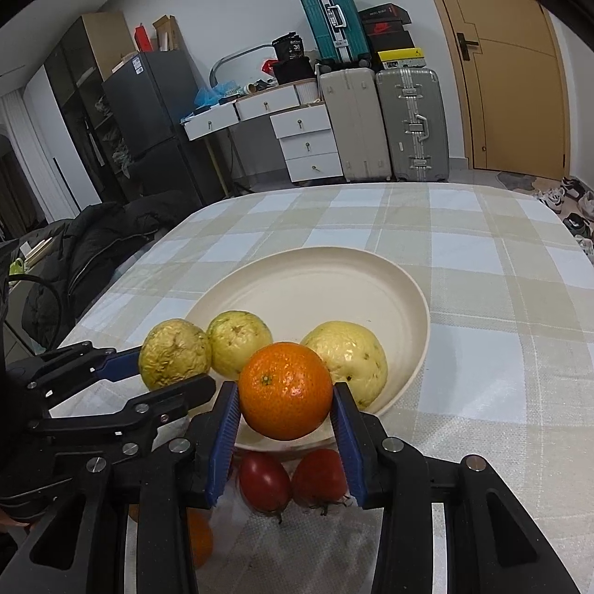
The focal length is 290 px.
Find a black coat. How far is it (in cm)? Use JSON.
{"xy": [104, 234], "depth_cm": 67.9}
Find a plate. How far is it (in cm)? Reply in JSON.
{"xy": [300, 288], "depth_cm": 26.0}
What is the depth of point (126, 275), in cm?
44.4
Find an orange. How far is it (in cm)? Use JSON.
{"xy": [285, 385], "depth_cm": 10.7}
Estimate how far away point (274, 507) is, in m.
0.124
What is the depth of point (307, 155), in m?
1.586
